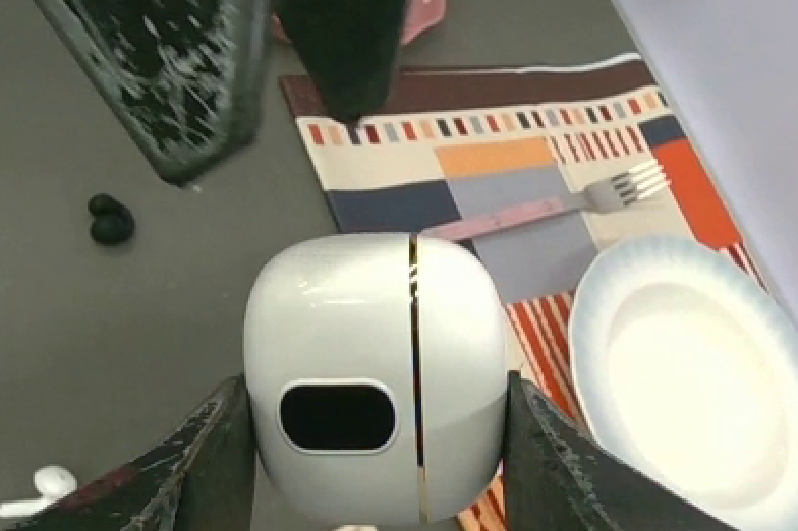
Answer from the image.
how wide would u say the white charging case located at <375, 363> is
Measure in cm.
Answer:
My estimate is 4.2 cm.
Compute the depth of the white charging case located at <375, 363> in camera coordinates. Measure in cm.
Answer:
Roughly 12.7 cm.
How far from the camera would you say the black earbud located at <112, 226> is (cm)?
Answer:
39.1 cm from the camera.
